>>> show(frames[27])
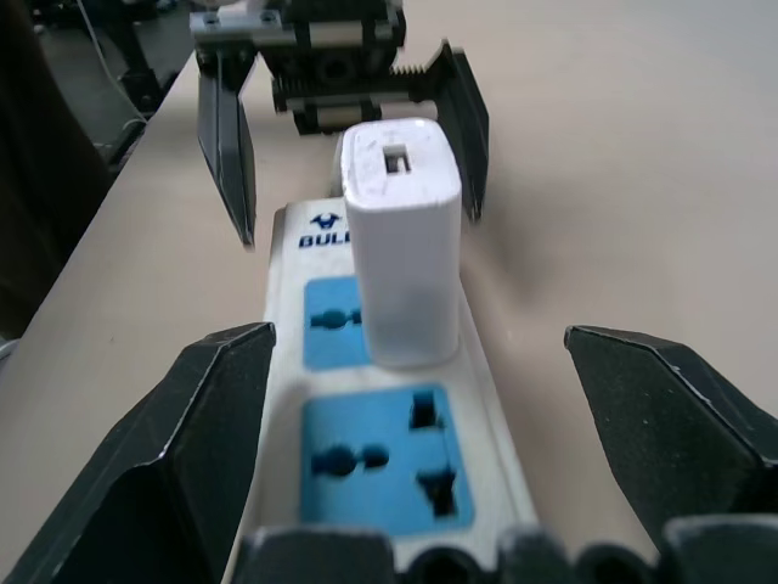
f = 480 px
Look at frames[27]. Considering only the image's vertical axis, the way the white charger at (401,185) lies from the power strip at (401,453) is up.
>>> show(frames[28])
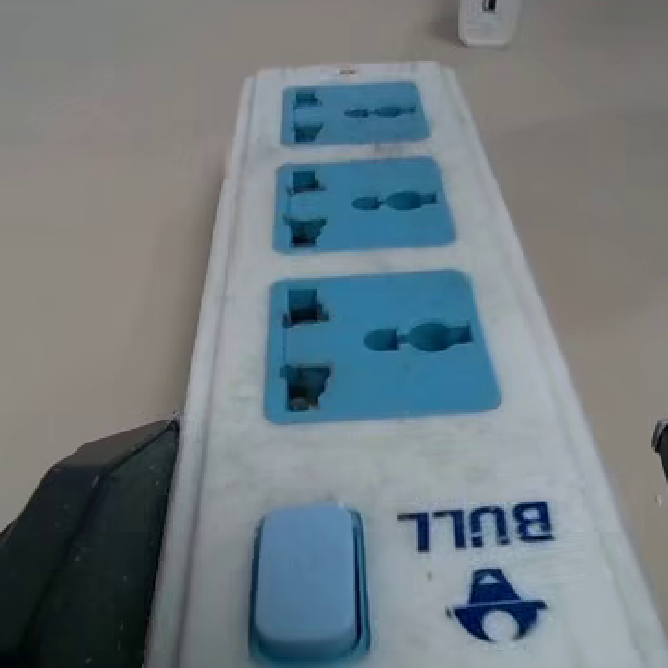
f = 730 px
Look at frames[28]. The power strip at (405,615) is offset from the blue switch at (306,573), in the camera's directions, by 1.1 centimetres right, 0.4 centimetres down and 0.1 centimetres back.
